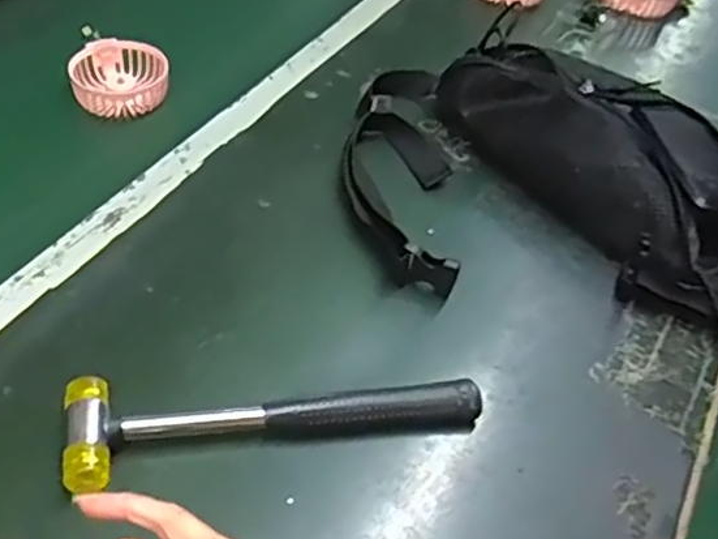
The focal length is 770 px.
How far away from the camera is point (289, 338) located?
483 millimetres

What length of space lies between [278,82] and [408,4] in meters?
0.182

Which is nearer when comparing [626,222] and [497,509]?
[497,509]

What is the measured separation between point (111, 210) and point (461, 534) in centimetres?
33.8

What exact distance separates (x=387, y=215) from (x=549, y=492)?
0.223 meters

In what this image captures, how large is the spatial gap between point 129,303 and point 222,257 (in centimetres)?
7.6

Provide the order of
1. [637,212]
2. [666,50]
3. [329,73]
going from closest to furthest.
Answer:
[637,212] → [329,73] → [666,50]

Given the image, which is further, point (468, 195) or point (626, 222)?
point (468, 195)

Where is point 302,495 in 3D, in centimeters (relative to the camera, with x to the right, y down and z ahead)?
(-3.2, 12.4, 41.8)

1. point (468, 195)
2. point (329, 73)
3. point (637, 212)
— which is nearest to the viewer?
point (637, 212)

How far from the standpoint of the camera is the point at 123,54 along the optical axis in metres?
0.713

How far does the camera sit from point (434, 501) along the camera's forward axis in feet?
1.409

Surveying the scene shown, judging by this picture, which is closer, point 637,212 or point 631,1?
point 637,212

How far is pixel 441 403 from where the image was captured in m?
0.459

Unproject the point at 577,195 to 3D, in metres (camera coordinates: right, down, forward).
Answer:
(0.159, -0.055, 0.591)

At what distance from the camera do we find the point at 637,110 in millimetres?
629

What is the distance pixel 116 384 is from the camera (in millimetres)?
442

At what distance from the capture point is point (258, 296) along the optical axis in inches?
19.96

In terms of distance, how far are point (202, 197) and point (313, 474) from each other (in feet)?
0.793

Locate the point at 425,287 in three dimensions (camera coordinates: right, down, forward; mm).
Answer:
(44, 13, 537)

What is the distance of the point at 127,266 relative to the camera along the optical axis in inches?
20.21

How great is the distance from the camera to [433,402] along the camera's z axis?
45.8 centimetres

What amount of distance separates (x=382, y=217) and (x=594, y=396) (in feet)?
0.611
